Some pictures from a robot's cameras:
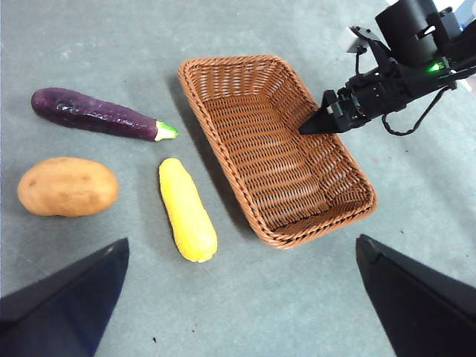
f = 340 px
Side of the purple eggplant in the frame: left.
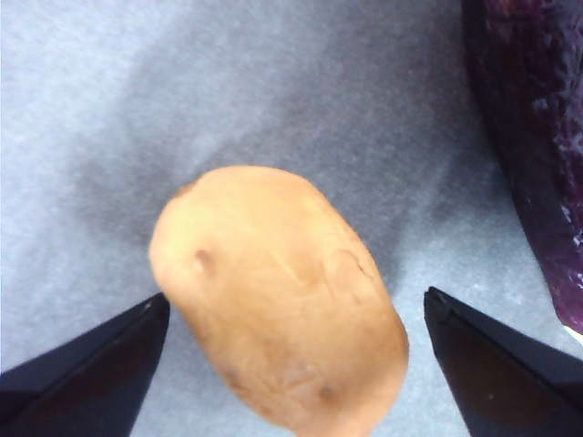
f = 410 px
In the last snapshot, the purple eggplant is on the right.
